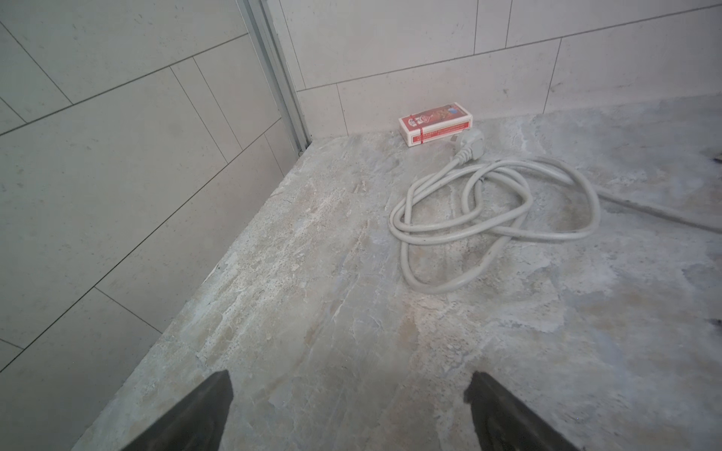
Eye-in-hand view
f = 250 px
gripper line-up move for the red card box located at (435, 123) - right: 12.5 cm, up: 6.5 cm
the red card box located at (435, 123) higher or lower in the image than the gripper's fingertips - higher
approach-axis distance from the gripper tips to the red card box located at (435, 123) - 31.8 cm
